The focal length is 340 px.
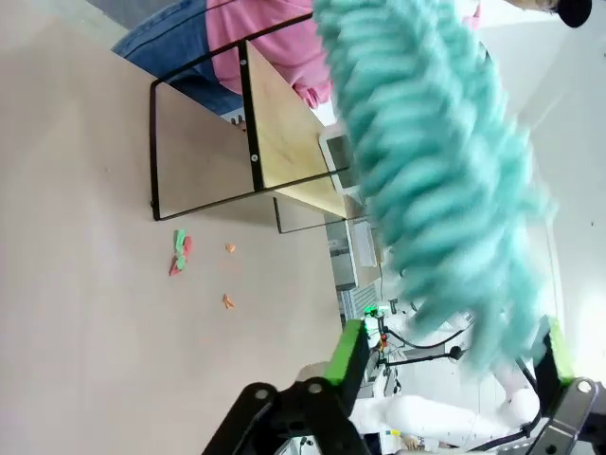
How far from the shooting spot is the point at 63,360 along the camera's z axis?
11.11 inches

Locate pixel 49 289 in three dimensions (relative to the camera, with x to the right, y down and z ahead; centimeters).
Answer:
(-27.7, 4.7, 28.8)

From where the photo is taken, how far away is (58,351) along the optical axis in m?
0.279

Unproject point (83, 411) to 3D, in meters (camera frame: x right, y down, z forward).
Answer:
(-0.247, 0.182, 0.285)

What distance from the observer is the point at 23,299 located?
248 millimetres

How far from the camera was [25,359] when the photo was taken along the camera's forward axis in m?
0.229

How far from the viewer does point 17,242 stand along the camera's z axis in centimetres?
25.3

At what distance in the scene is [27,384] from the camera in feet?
0.727

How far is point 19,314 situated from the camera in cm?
23.7

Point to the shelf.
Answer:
[279, 133]

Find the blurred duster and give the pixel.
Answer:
(436, 171)

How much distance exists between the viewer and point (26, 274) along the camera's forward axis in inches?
10.22
